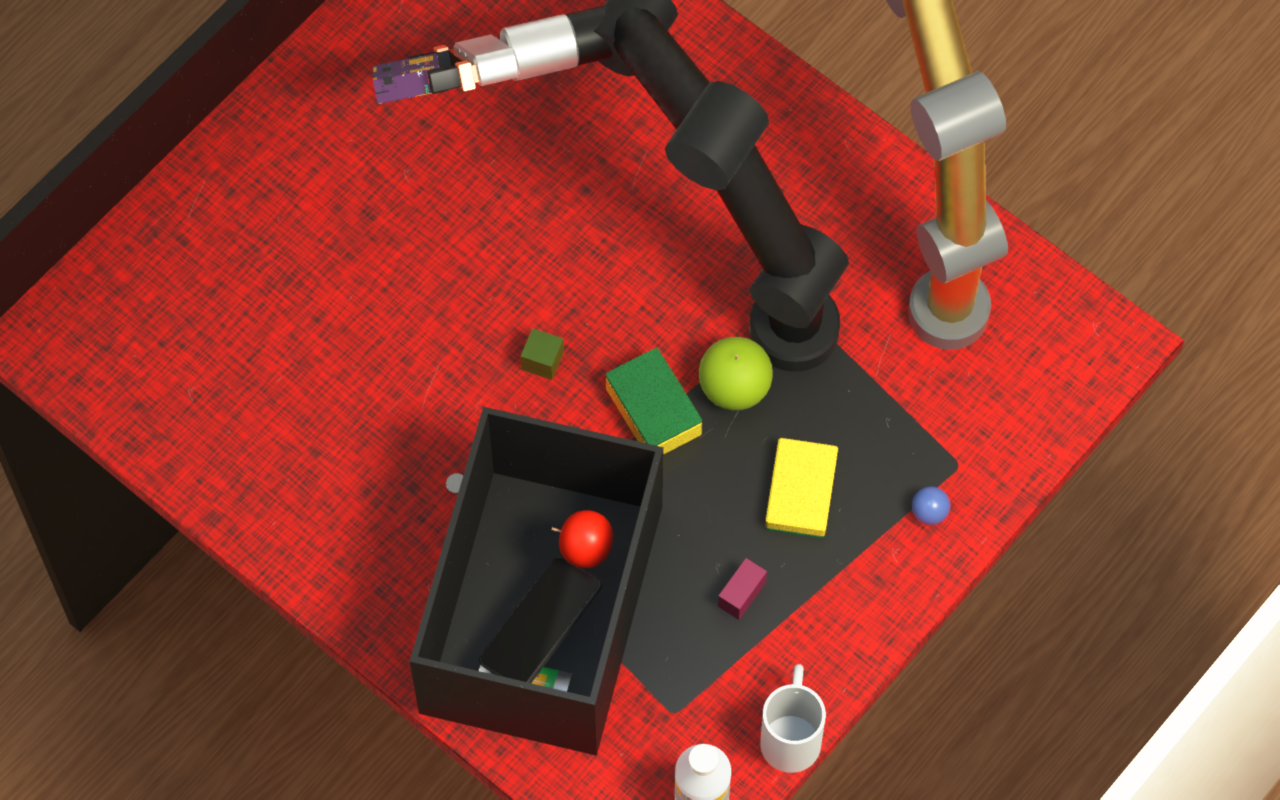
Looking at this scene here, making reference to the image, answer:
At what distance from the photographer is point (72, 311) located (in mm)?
4036

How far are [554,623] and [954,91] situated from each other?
2.346ft

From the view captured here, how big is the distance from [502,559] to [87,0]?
1.696m

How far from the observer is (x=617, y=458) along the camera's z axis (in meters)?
3.824

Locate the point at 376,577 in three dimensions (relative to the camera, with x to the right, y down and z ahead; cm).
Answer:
(-29.2, 19.7, 390.4)

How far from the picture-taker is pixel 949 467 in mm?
3957

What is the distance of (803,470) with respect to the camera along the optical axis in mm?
3927

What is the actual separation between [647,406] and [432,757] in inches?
39.75

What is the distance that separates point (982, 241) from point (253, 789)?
1.472 metres

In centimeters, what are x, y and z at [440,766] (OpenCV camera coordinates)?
(-27.1, 49.7, 477.8)

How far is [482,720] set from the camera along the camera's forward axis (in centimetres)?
380.6

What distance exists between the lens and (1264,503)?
4.934 metres

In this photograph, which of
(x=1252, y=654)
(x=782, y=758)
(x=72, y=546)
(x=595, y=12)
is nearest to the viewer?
(x=1252, y=654)

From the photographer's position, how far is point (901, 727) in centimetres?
480.1

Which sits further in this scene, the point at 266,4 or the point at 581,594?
the point at 266,4

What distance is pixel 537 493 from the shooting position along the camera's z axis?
394.1 centimetres

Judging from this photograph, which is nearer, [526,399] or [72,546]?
[526,399]
